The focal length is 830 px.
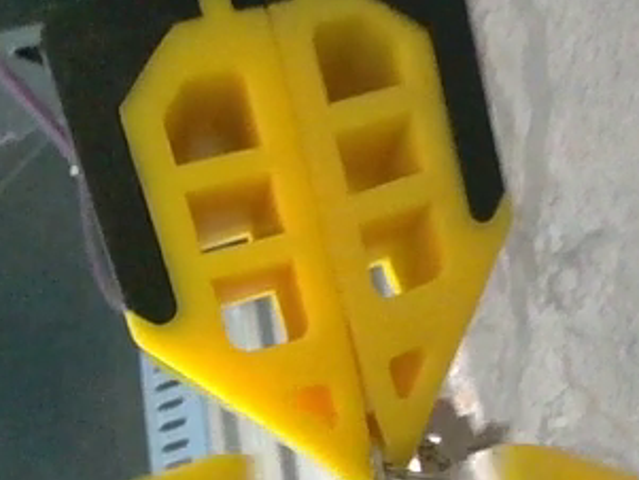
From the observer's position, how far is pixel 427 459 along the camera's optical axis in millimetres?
118

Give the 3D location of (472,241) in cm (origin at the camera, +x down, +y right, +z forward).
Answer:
(0.0, 2.0, 10.7)

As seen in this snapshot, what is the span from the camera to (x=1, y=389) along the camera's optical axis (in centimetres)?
53.8

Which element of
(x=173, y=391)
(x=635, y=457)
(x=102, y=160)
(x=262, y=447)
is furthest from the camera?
(x=173, y=391)

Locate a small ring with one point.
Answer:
(434,457)

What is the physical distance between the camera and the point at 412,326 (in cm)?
10.6

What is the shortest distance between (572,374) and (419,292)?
0.893 ft

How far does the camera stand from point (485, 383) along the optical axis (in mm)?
375

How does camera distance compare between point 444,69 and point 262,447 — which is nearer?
point 444,69

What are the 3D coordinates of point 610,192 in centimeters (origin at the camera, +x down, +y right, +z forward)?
(-2.1, 13.0, 36.3)

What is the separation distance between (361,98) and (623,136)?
297mm

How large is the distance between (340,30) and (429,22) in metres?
0.012

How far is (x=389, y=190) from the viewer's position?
0.339ft

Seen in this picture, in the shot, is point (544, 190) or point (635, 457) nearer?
point (635, 457)

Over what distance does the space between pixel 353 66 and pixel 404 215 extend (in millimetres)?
20

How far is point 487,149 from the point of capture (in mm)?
106

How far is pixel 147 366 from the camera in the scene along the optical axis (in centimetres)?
48.1

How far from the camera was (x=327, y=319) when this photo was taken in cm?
10.4
